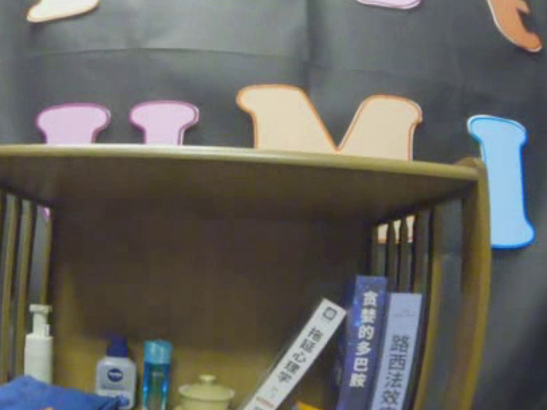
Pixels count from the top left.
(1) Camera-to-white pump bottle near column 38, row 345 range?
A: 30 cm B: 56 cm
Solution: B
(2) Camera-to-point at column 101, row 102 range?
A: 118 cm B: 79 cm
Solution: B
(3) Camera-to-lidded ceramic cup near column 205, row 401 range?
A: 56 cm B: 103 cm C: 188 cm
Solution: A
